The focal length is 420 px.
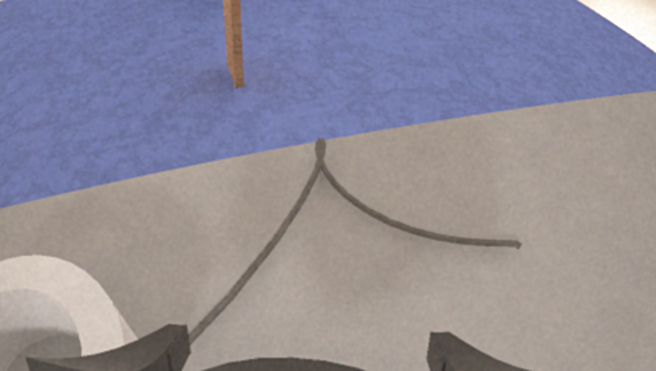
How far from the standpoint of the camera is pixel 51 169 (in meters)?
1.468

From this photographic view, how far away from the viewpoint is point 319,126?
5.765 feet

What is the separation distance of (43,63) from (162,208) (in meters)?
2.574

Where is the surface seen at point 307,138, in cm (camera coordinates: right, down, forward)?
(-8.4, -19.0, 169.4)

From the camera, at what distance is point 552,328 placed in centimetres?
21.1

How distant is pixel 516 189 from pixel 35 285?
0.308 meters

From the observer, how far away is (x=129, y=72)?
2.009 m

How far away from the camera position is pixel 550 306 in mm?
222

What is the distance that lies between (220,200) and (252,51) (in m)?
2.114

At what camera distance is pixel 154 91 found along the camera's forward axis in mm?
1886

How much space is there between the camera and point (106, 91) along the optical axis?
6.156 ft

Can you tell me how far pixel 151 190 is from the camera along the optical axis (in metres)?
0.266

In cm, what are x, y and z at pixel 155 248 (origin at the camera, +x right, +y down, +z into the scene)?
(-10.2, 3.7, 23.4)

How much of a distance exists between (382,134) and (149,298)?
0.208m

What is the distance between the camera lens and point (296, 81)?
201.0 centimetres

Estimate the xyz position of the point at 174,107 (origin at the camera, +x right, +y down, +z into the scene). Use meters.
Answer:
(-0.694, -0.352, 1.797)

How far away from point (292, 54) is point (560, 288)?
215.5cm
